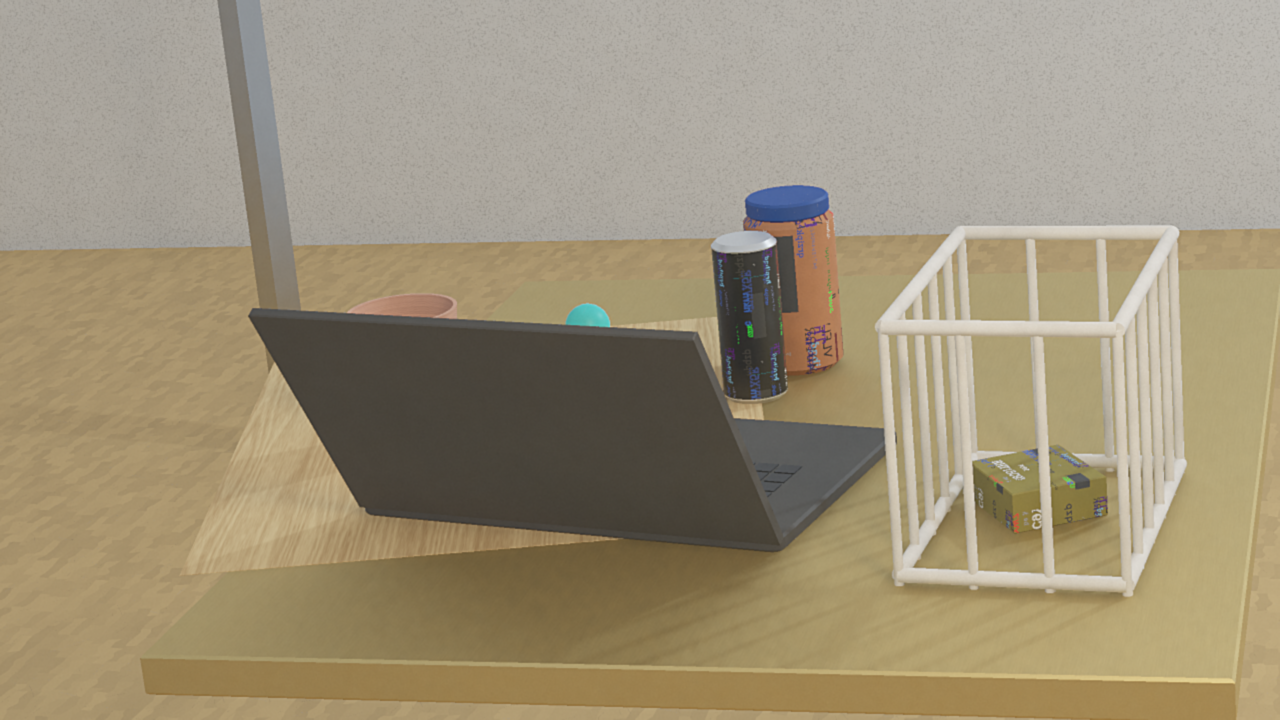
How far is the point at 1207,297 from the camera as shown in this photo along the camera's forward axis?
2.378 metres

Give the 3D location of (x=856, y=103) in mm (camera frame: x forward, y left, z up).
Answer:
(5290, -423, 501)

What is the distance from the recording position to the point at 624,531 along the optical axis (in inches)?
76.34

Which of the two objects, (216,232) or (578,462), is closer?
(578,462)

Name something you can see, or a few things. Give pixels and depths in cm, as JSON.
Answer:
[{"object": "laptop", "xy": [555, 429], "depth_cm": 187.0}, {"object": "jar", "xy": [803, 272], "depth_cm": 223.8}]

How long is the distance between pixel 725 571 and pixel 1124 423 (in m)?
0.305

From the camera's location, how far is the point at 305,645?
180.9cm

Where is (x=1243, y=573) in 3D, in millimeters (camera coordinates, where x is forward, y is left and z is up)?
(1782, -397, -140)

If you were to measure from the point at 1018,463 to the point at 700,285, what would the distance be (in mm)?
679

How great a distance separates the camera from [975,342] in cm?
231.4

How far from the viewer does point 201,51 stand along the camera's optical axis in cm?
562.9

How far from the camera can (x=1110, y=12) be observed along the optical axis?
5104 millimetres

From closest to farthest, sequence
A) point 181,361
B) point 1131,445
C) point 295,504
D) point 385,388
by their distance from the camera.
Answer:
point 1131,445
point 385,388
point 295,504
point 181,361

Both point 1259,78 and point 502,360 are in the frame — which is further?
point 1259,78

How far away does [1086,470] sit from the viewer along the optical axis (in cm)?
190.8

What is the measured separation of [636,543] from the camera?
6.344 ft

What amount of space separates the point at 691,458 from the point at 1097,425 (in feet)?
1.312

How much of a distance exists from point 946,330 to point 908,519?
0.166 m
